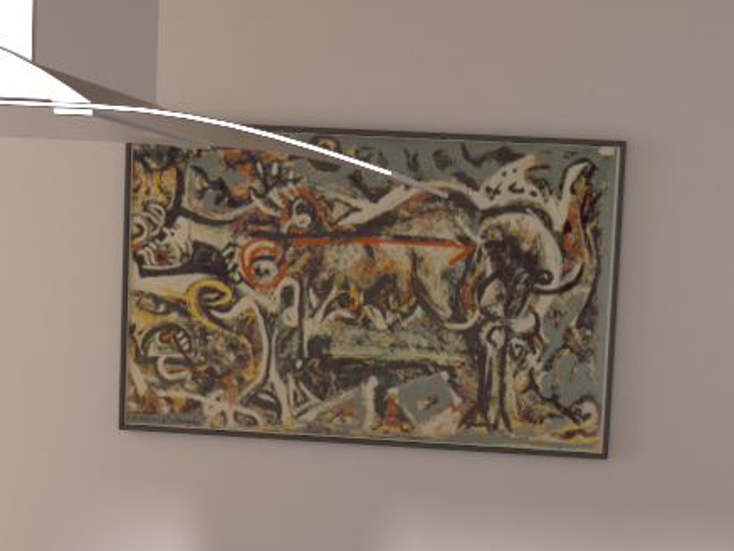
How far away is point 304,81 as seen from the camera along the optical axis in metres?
3.87

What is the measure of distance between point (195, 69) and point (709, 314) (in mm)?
1449

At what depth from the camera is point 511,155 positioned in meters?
3.77

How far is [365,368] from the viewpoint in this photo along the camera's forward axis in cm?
383

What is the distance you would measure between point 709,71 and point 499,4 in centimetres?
55

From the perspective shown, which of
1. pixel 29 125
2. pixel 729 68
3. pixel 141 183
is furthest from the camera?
pixel 141 183

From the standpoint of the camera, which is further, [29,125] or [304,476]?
[304,476]

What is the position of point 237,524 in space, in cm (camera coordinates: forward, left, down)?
(391, 34, 65)

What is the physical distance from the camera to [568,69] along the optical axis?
375cm

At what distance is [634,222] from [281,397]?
1.01m

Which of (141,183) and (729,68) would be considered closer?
(729,68)

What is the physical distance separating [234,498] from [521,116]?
123 cm

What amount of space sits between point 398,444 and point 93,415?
2.68 ft

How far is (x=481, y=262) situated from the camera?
3.78m

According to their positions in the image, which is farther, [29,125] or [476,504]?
[476,504]

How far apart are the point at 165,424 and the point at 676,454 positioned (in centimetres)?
133

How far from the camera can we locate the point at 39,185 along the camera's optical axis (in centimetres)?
399

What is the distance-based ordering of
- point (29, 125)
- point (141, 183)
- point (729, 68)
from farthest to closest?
point (141, 183) > point (729, 68) > point (29, 125)

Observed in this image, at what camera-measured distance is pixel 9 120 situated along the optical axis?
1.07m

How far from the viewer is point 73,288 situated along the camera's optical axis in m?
3.97

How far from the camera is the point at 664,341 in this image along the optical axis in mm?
3718

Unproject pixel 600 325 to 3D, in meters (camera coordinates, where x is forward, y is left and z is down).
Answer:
(3.73, -0.59, 0.12)

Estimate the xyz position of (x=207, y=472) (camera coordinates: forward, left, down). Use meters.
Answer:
(3.92, 0.42, 0.52)
